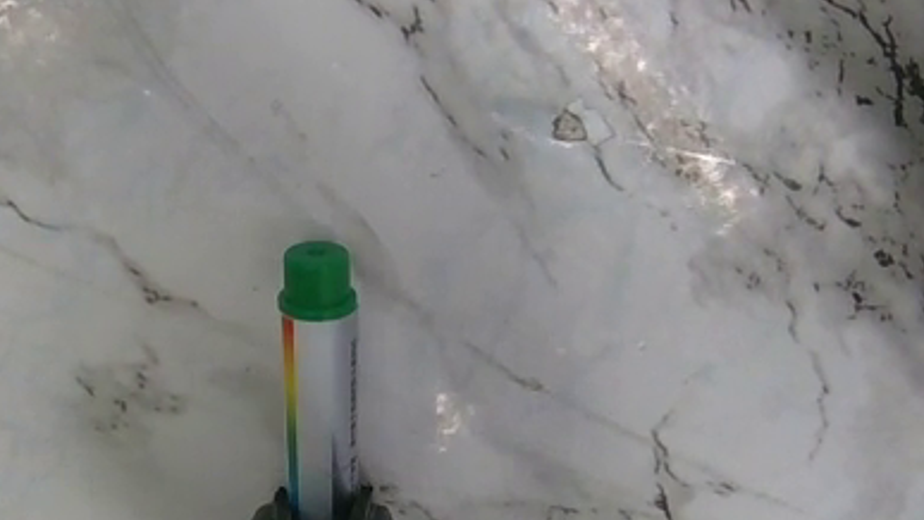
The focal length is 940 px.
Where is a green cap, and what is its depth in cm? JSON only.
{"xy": [316, 287], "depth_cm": 12.2}
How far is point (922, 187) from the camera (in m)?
0.128
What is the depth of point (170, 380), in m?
0.138
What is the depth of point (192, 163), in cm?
12.2
